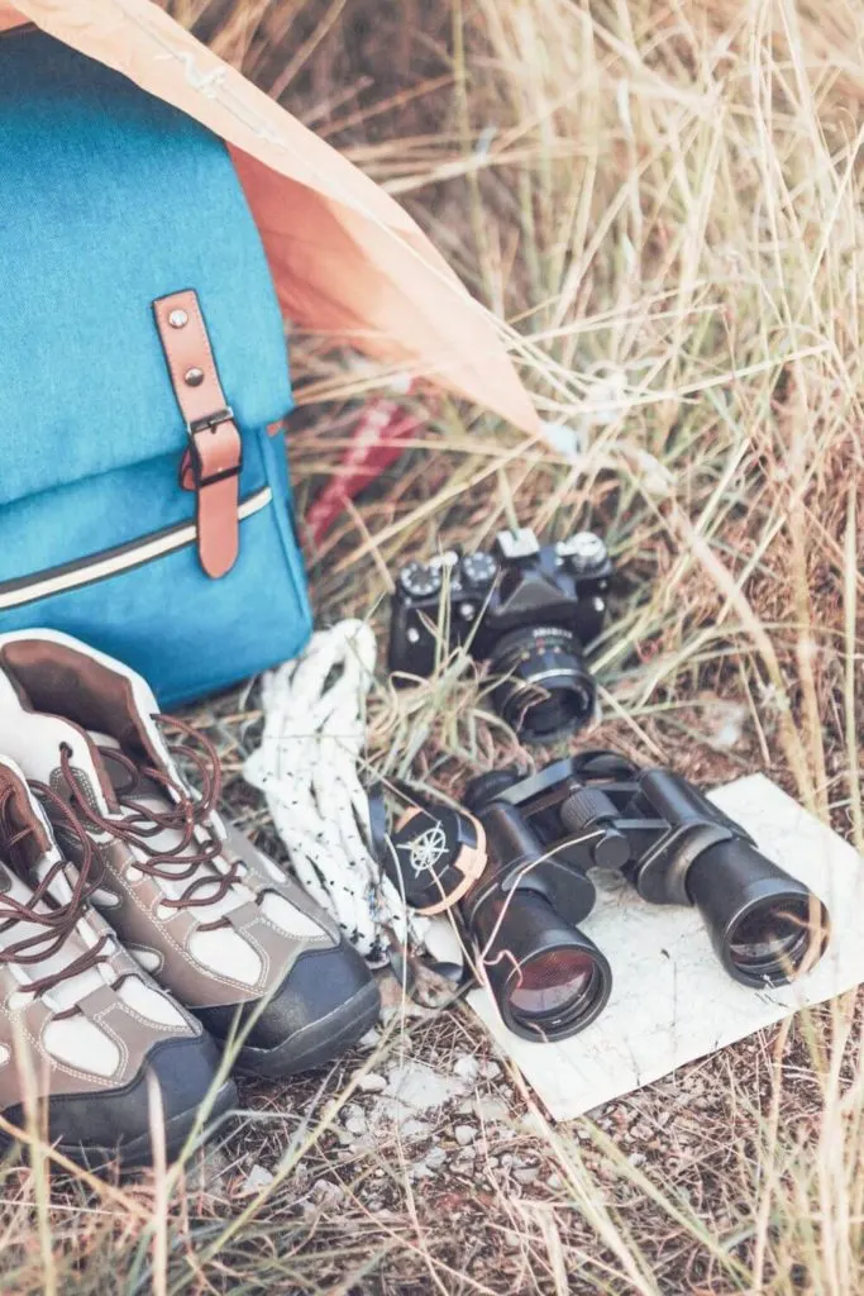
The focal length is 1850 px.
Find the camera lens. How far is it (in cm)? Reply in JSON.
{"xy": [542, 684], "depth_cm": 103.3}
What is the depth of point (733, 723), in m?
1.09
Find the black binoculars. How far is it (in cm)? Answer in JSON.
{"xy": [645, 856], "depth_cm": 95.4}
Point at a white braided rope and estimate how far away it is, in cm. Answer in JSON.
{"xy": [327, 785], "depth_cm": 101.9}
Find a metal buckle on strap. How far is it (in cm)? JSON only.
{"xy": [196, 448], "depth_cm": 97.9}
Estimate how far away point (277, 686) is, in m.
1.10
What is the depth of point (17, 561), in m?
0.96
